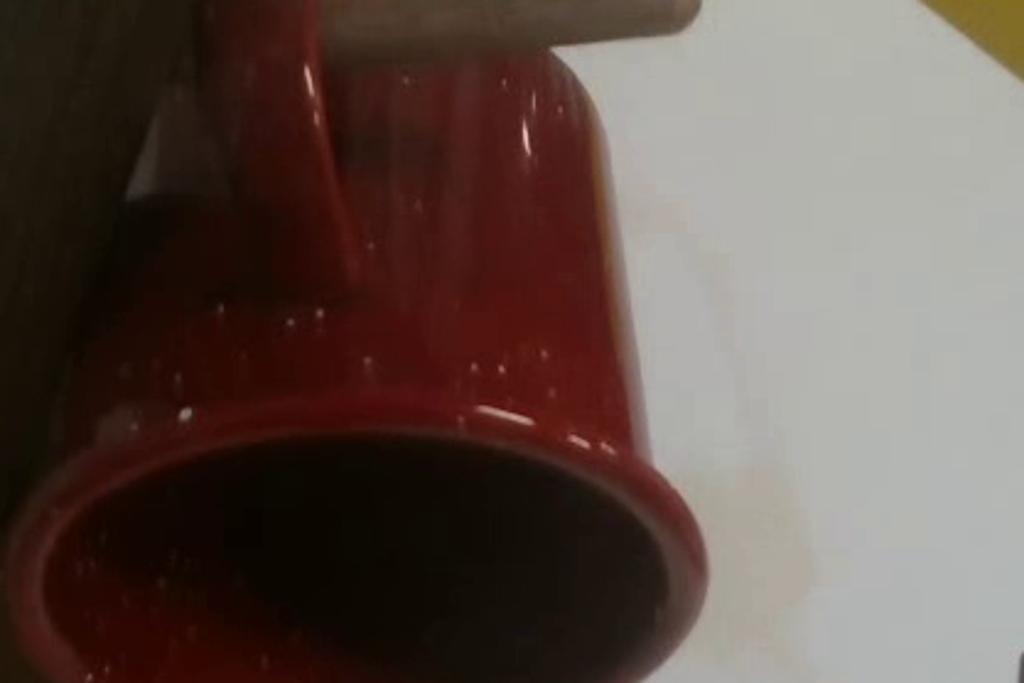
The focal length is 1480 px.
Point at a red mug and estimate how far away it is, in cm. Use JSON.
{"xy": [357, 475], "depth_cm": 27.1}
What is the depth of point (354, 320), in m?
0.181
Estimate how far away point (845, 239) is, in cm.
42.0
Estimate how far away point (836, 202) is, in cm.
42.5
